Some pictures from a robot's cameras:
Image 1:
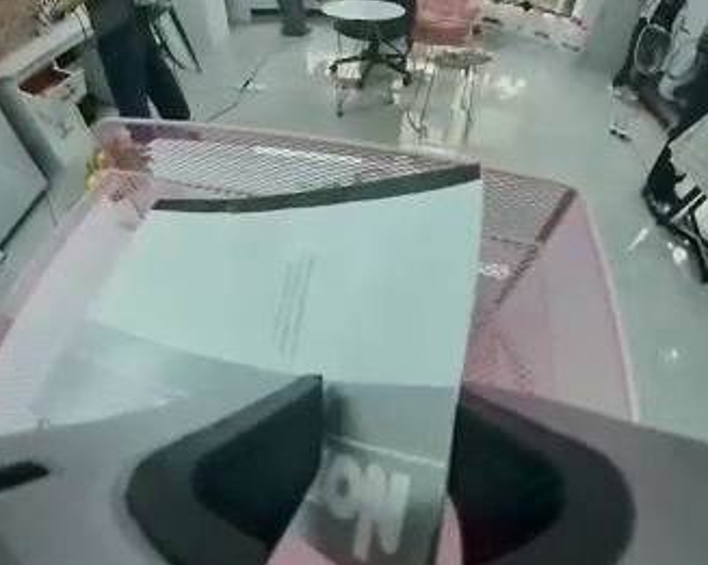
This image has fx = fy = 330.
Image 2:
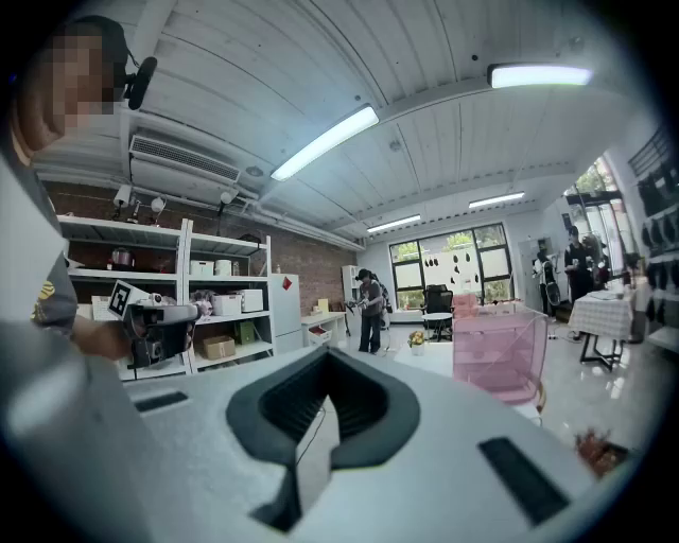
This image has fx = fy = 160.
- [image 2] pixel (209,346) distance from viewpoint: 1.29 meters
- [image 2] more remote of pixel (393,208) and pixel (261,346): pixel (393,208)
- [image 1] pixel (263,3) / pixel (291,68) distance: 1.89 meters
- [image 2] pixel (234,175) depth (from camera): 1.57 meters
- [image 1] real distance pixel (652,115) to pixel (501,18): 2.00 meters
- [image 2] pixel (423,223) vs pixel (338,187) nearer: pixel (338,187)
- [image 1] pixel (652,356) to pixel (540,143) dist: 1.51 meters
